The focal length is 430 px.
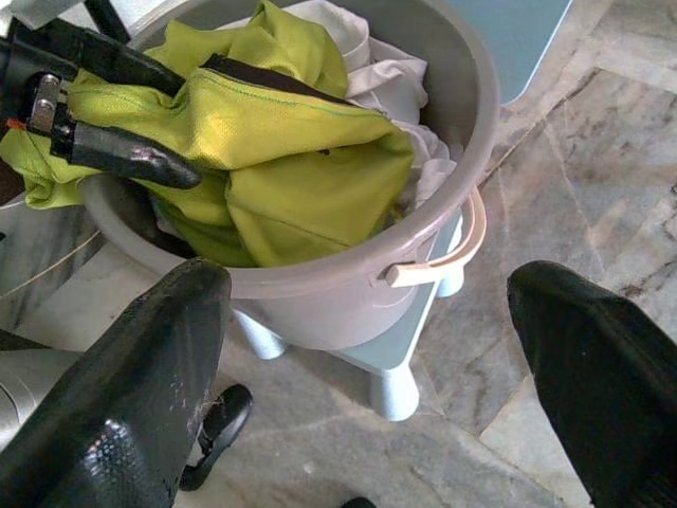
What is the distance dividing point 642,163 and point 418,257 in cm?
92.0

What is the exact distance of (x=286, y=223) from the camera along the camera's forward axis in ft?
0.962

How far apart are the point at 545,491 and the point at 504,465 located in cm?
6.8

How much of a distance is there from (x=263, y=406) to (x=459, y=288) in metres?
0.435

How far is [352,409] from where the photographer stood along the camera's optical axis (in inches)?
30.08

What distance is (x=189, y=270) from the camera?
0.297 feet

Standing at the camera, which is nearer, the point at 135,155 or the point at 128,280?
the point at 135,155

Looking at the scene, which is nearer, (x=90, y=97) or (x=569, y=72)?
(x=90, y=97)

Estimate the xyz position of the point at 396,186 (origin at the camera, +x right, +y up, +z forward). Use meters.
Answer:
(0.044, 0.047, 0.320)

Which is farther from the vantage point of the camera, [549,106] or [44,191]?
[549,106]

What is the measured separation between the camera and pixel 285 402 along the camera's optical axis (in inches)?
30.92

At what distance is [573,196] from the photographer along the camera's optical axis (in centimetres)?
91.4

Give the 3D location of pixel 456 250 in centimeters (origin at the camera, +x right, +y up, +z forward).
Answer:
(8.6, 0.0, 30.8)

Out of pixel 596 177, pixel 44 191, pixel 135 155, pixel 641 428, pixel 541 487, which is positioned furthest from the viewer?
pixel 596 177

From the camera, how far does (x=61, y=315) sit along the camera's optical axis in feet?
3.078

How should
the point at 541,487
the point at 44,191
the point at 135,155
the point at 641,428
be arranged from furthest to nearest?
the point at 541,487, the point at 44,191, the point at 135,155, the point at 641,428

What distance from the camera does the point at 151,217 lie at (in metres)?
0.347

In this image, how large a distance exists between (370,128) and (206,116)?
0.113 m

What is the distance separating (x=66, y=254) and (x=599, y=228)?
1.207 metres

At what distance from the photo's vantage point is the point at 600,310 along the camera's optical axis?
0.071m

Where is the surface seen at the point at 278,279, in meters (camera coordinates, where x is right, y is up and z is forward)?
(-0.032, -0.017, 0.237)

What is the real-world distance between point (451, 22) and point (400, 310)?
30.5 centimetres

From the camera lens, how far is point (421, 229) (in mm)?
249
